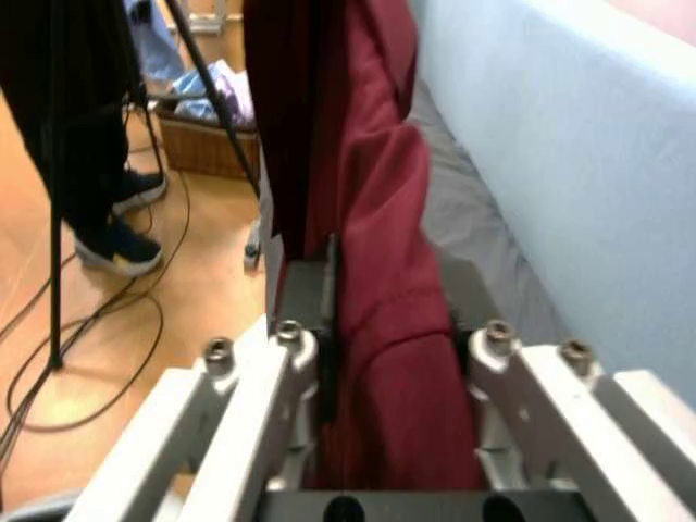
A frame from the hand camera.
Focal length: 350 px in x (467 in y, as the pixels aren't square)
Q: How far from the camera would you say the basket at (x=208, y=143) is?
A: 154.9 centimetres, roughly.
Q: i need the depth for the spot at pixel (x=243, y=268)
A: Estimated at 133.0 centimetres.
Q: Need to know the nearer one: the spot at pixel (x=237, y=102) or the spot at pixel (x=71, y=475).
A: Should be the spot at pixel (x=71, y=475).
